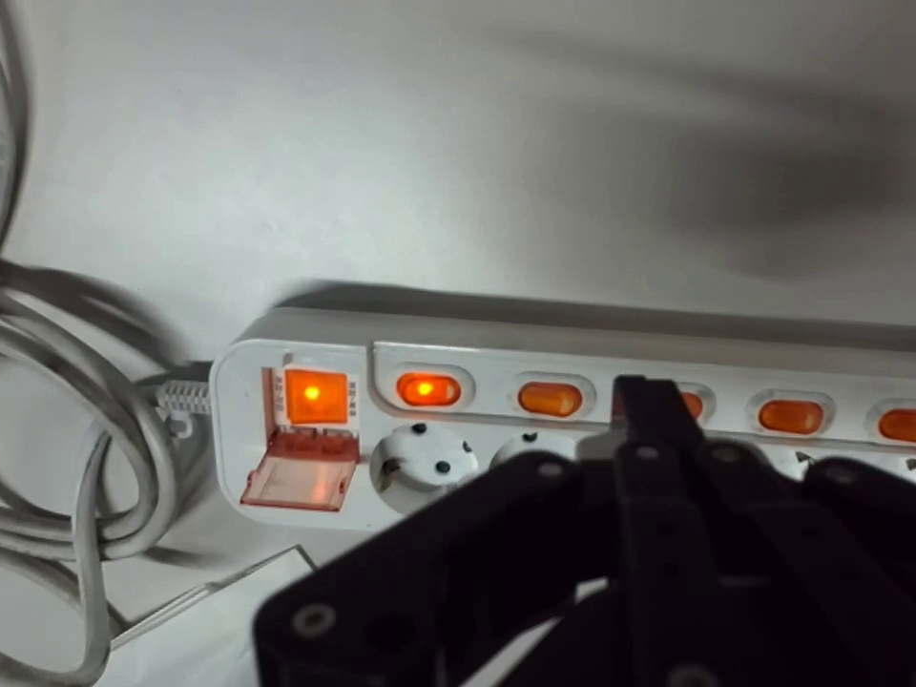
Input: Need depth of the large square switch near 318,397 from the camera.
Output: 24.6 cm
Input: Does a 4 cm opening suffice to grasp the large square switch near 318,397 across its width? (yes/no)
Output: yes
